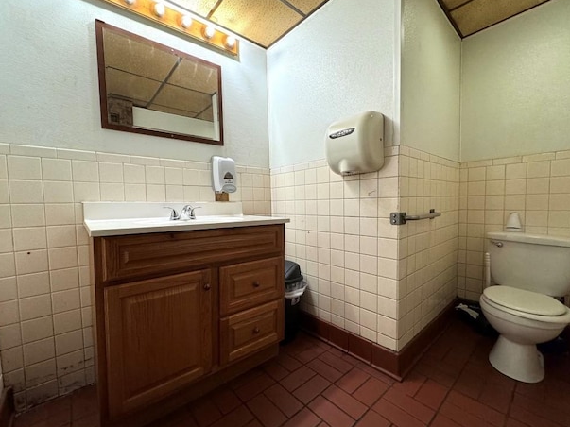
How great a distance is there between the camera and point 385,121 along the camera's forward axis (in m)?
1.29

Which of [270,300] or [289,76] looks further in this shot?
[289,76]

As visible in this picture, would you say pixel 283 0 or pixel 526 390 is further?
pixel 283 0

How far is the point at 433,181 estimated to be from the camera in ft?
5.14

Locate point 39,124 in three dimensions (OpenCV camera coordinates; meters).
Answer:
(-1.14, -0.41, 1.11)

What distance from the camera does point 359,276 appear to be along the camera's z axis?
4.70ft

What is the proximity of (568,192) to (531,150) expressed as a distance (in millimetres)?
325

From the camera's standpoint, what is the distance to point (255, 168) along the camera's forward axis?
188 cm

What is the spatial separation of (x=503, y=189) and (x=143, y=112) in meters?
2.42

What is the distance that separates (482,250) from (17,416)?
9.36 feet

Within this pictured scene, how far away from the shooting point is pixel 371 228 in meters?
1.36

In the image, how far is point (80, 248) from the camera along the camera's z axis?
3.94 feet

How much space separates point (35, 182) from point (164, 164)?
22.4 inches

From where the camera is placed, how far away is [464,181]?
192cm

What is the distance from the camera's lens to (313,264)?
170cm

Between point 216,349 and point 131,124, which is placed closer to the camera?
point 216,349

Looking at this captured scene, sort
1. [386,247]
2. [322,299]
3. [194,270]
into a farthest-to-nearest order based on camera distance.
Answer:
[322,299] > [386,247] > [194,270]

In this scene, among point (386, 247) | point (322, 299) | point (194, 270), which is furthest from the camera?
point (322, 299)

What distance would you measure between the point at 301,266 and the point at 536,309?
1.26 metres

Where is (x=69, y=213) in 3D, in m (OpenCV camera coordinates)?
(-1.06, 0.00, 1.17)

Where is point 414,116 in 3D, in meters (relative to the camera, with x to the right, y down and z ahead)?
(0.70, -0.52, 1.35)

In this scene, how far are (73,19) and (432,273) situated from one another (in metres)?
2.45

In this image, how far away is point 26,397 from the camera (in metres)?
1.07
